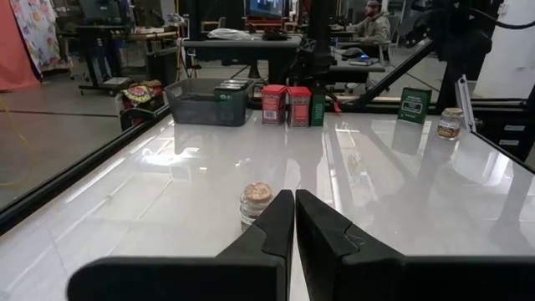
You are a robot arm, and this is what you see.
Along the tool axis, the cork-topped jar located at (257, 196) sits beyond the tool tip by 6.0 inches.
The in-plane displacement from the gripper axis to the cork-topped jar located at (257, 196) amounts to 0.9 inches left and 3.3 inches down.
